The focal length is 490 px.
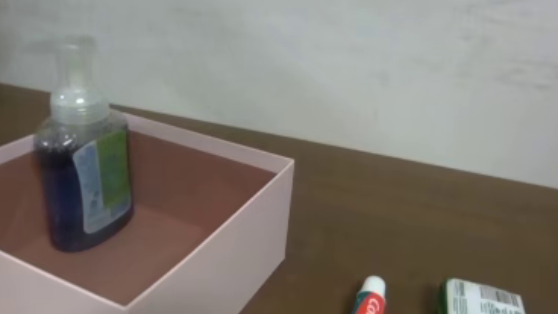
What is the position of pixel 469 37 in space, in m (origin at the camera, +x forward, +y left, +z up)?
(0.550, -0.206, 0.129)

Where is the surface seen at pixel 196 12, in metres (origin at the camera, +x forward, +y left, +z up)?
(0.629, 0.106, 0.182)

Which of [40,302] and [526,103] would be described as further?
[526,103]

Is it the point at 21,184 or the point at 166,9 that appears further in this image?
the point at 166,9

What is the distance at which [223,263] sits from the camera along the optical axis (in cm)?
29.8

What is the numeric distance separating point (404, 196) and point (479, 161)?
5.09 inches

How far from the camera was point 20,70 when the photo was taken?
29.47 inches

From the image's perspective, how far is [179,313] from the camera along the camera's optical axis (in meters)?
0.255

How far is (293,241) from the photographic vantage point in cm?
43.7

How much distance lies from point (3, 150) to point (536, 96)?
20.75 inches

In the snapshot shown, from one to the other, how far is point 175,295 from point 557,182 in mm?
505

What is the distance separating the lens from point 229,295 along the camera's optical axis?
32.1 cm

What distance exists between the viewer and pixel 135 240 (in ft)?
1.366

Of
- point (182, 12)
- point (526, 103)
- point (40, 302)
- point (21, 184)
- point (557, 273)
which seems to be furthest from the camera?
point (182, 12)

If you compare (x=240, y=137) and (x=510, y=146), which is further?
(x=240, y=137)

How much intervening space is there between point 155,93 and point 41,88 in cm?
20.2

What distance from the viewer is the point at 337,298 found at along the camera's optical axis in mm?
375

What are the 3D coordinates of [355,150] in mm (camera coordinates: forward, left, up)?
(634, -96, 7)

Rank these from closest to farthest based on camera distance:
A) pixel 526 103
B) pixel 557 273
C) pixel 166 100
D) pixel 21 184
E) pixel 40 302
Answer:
pixel 40 302
pixel 21 184
pixel 557 273
pixel 526 103
pixel 166 100

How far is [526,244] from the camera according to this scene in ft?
1.528

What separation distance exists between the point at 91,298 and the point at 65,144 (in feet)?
0.550

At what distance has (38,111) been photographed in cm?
67.2

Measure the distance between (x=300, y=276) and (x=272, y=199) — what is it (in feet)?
0.278
